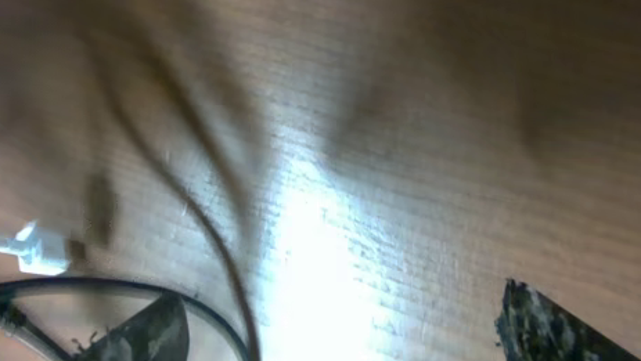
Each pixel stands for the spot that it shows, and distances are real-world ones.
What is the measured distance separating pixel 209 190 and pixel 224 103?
31 millimetres

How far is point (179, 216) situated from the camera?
0.525 ft

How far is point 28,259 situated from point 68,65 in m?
0.08

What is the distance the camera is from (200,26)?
0.456 ft

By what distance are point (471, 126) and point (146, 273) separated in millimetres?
127

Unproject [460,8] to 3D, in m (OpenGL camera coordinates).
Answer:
(0.039, 0.047, -0.122)

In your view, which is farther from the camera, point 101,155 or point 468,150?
point 101,155

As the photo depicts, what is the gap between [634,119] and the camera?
0.12 metres

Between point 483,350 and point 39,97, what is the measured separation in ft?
0.58

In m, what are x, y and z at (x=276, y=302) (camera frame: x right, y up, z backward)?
(-0.016, -0.043, -0.161)

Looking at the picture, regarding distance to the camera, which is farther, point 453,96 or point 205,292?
point 205,292

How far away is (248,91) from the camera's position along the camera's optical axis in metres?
0.14

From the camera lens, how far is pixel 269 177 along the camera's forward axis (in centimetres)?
14.8

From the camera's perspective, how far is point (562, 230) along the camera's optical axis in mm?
132

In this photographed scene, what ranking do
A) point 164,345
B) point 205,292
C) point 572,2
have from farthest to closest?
point 205,292, point 572,2, point 164,345

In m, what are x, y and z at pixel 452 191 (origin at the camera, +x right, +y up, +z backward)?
(0.040, -0.003, -0.136)

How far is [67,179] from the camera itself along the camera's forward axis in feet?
0.55

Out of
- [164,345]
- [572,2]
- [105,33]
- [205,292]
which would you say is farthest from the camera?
[205,292]

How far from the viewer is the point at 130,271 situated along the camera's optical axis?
171 millimetres

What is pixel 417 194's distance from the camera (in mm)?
139

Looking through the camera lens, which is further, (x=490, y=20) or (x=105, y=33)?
(x=105, y=33)

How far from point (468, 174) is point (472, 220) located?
1.5 cm
